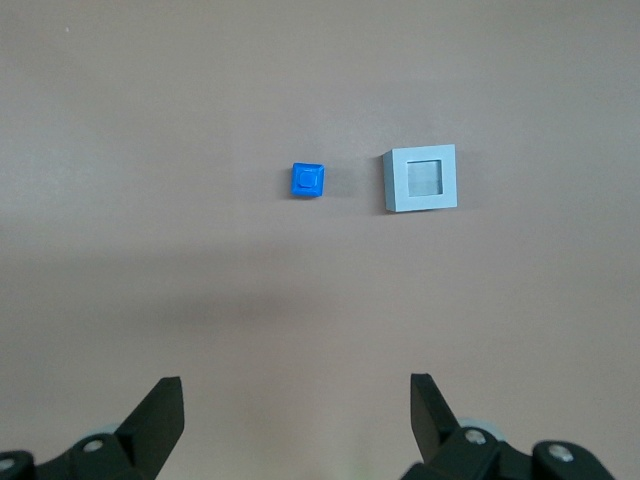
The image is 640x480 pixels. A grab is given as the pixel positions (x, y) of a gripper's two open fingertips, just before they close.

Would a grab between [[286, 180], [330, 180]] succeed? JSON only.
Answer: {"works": true}

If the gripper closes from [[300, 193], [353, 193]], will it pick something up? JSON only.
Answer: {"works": false, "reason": "finger_hits_object"}

